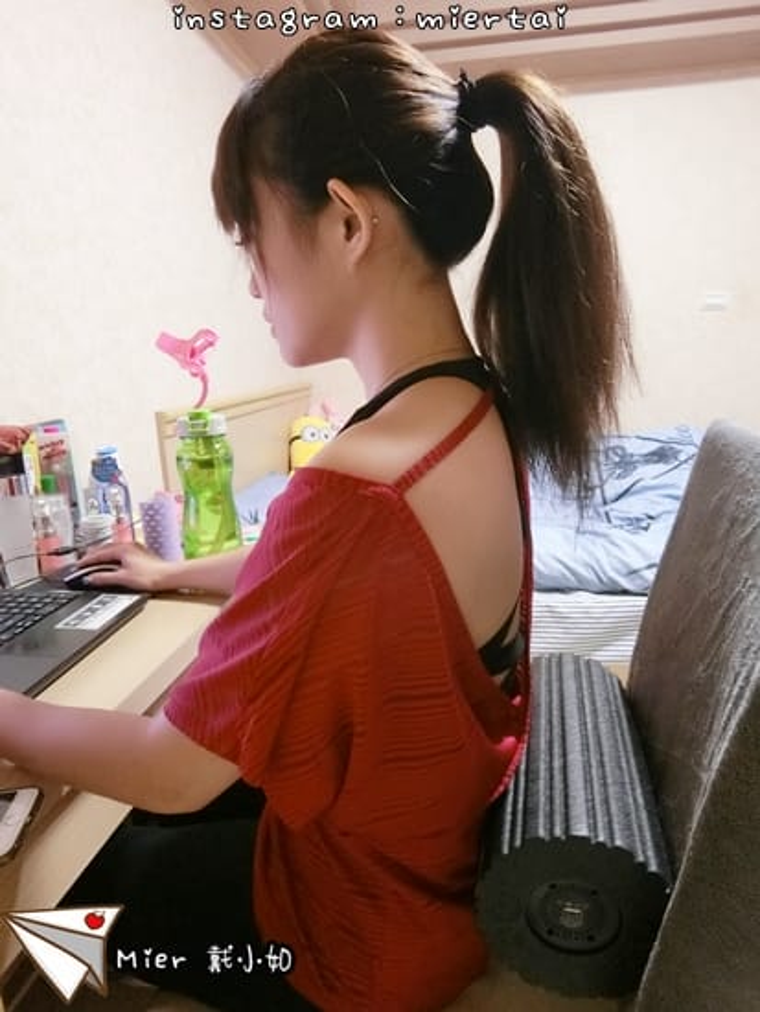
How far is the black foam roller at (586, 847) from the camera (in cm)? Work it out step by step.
Edges: (617, 678), (532, 983)
Physical size ≈ 30.9 cm
Size in pixels = √((617 - 532)² + (983 - 678)²) = 317 px
Focal length ≈ 610 px
Depth = focal length × physical size / size in pixels = 610 × 30.9 / 317 = 59.5 cm
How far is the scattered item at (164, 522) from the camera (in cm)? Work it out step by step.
Edges: (160, 491), (163, 559)
Physical size ≈ 9.7 cm
Size in pixels = √((163 - 160)² + (559 - 491)²) = 68 px
Depth = focal length × physical size / size in pixels = 610 × 9.7 / 68 = 87.0 cm
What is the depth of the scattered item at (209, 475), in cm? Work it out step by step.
Edges: (202, 410), (213, 554)
Physical size ≈ 20.7 cm
Size in pixels = √((213 - 202)² + (554 - 410)²) = 144 px
Depth = focal length × physical size / size in pixels = 610 × 20.7 / 144 = 87.7 cm
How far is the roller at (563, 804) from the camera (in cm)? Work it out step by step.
Edges: (617, 678), (532, 983)
Physical size ≈ 31.0 cm
Size in pixels = √((617 - 532)² + (983 - 678)²) = 317 px
Depth = focal length × physical size / size in pixels = 610 × 31.0 / 317 = 59.7 cm
